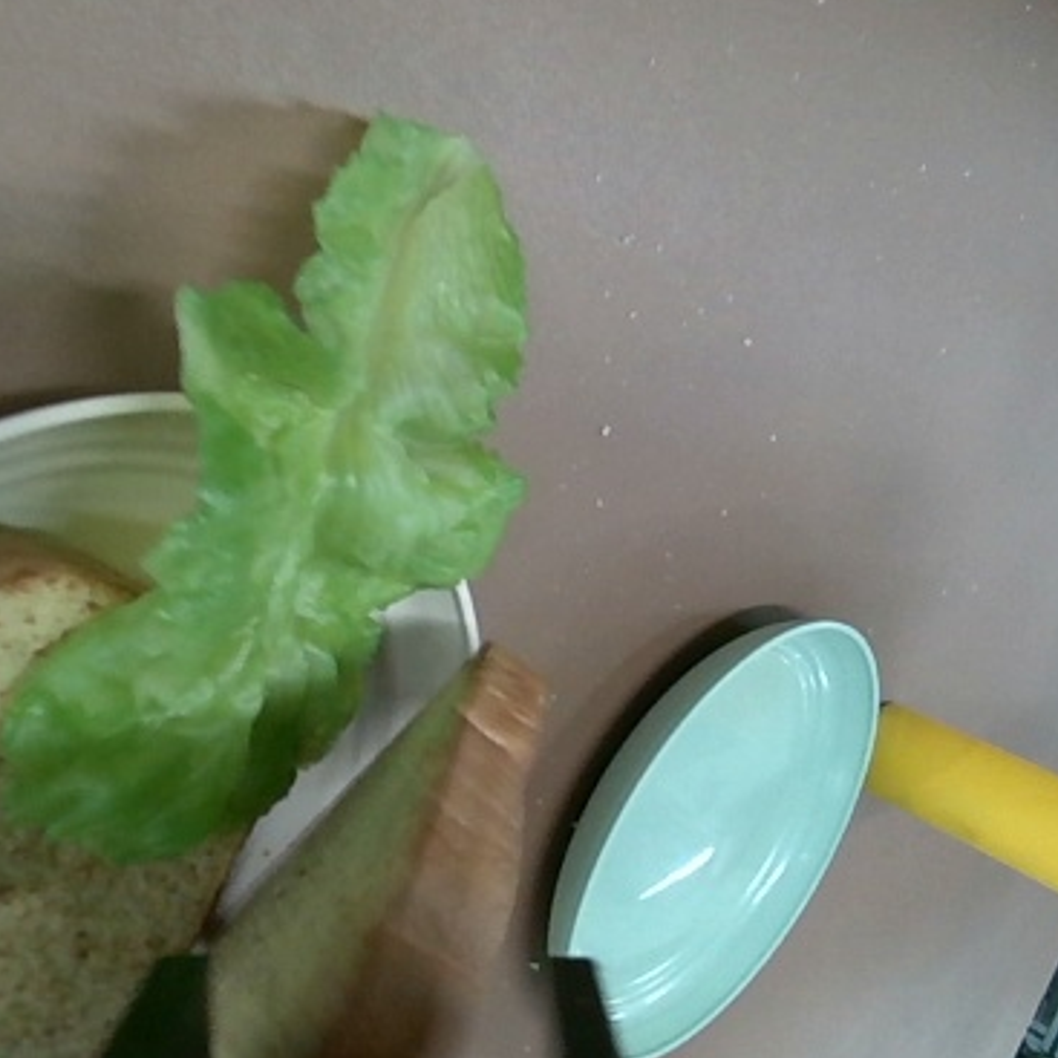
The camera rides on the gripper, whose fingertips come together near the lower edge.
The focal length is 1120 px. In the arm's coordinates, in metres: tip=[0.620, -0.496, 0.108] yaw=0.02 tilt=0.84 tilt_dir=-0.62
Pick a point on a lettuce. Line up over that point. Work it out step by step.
Lettuce: pixel (159, 730)
Going straight down, the gripper lands at: (294, 930)
Gap right in the image: about 0.008 m (measured in the arm's xy plane; from this camera angle, the point appears left of the landing spot)
Gap up in the image: about 0.005 m
Image right, in the arm's axes = (cos(yaw), sin(yaw)) = (cos(0.02), sin(0.02)) = (1.000, 0.020)
Image up, in the arm's axes = (-sin(yaw), cos(yaw)) = (-0.020, 1.000)
Move = gap right * image right + gap up * image up = 0.008 * (1.000, 0.020) + 0.005 * (-0.020, 1.000) = (0.008, 0.005) m
Target = tip + move = (0.620, -0.496) + (0.008, 0.005) = (0.628, -0.491) m
Distance to move = sqrt(0.008^2 + 0.005^2) = 0.009 m
Lined up already (within 0.02 m)? 0.009 < 0.02, so yes
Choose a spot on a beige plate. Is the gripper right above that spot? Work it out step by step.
Beige plate: pixel (96, 471)
Going straight down, the gripper lands at: (294, 930)
Gap right in the image: about 0.016 m (measured in the arm's xy plane; from this camera angle, the point appears left of the landing spot)
Gap up in the image: about 0.048 m
Image right, in the arm's axes = (cos(yaw), sin(yaw)) = (cos(0.02), sin(0.02)) = (1.000, 0.020)
Image up, in the arm's axes = (-sin(yaw), cos(yaw)) = (-0.020, 1.000)
Move = gap right * image right + gap up * image up = 0.016 * (1.000, 0.020) + 0.048 * (-0.020, 1.000) = (0.015, 0.048) m
Target = tip + move = (0.620, -0.496) + (0.015, 0.048) = (0.635, -0.448) m
Distance to move = sqrt(0.015^2 + 0.048^2) = 0.050 m
Lined up (within 0.02 m)? 0.050 >= 0.02, so no
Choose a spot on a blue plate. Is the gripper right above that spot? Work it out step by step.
Blue plate: pixel (722, 802)
Going straight down, the gripper lands at: (294, 930)
Gap right in the image: about 0.264 m
Gap up in the image: about -0.191 m (measured in the arm's xy plane; from this camera angle, the point appears above the landing spot)
Image right, in the arm's axes = (cos(yaw), sin(yaw)) = (cos(0.02), sin(0.02)) = (1.000, 0.020)
Image up, in the arm's axes = (-sin(yaw), cos(yaw)) = (-0.020, 1.000)
Move = gap right * image right + gap up * image up = 0.264 * (1.000, 0.020) + (-0.191) * (-0.020, 1.000) = (0.268, -0.186) m
Target = tip + move = (0.620, -0.496) + (0.268, -0.186) = (0.888, -0.682) m
Distance to move = sqrt(0.268^2 + (-0.186)^2) = 0.326 m
Lined up (within 0.02 m)? 0.326 >= 0.02, so no
